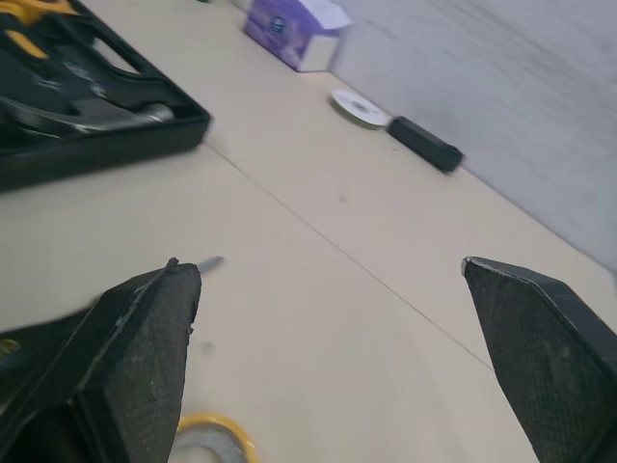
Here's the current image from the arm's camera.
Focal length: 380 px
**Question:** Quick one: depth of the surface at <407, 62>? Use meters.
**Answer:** 0.629 m

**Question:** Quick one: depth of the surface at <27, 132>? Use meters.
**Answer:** 0.236 m

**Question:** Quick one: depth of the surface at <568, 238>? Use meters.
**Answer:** 0.617 m

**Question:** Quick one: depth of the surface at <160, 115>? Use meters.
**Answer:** 0.305 m

